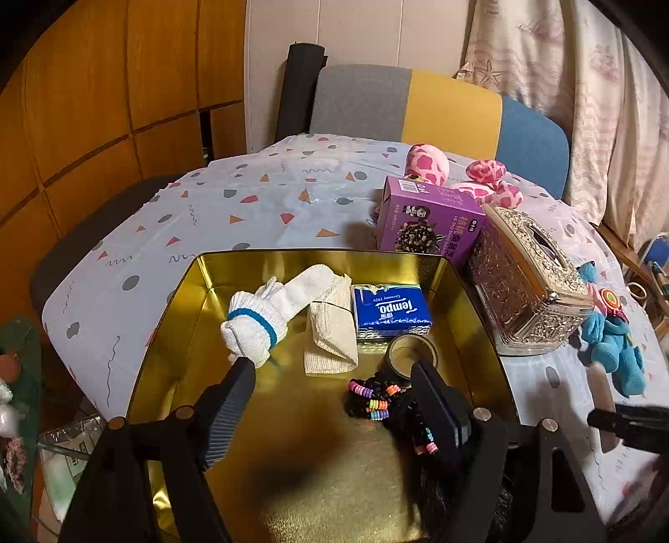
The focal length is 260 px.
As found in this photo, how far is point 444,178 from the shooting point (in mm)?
342

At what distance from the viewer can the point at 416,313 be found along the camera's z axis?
23.4 cm

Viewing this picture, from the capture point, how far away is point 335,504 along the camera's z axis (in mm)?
139

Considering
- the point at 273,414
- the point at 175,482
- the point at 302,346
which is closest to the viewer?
the point at 175,482

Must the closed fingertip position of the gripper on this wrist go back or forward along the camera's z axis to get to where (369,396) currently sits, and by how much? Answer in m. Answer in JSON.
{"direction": "forward", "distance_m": 0.045}

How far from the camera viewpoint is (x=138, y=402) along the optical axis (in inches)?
5.41

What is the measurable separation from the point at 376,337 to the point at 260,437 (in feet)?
0.447

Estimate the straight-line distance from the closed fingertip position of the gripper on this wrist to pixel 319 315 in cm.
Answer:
8.8

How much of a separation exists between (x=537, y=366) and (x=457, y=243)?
0.601ft

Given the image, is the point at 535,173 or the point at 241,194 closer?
the point at 241,194

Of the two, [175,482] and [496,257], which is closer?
[175,482]

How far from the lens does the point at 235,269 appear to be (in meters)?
0.267

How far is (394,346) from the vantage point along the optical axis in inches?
8.73

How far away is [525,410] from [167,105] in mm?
1277

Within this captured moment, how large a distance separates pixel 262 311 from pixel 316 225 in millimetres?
220

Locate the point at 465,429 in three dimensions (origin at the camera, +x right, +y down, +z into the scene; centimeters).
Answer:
(4.1, 4.3, 6.4)

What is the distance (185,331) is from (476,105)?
110.8 cm

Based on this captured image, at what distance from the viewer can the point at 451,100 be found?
0.688 m

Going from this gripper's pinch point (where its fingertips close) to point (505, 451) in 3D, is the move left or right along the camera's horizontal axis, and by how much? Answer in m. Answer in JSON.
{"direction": "right", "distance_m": 0.049}

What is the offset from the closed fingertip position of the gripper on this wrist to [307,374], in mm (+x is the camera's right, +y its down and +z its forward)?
(-22, 37, 85)

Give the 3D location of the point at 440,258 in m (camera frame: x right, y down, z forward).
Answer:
(0.117, -0.036, 0.260)

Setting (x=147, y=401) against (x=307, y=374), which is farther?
(x=307, y=374)

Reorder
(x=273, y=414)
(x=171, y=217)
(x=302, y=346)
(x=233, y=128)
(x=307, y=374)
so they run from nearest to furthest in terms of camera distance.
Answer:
1. (x=273, y=414)
2. (x=307, y=374)
3. (x=302, y=346)
4. (x=171, y=217)
5. (x=233, y=128)

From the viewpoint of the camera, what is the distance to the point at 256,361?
0.620 feet

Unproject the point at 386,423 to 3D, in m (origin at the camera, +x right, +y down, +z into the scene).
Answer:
(0.045, 0.108, 0.187)

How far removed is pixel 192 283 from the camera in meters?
0.238

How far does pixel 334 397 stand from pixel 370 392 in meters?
0.040
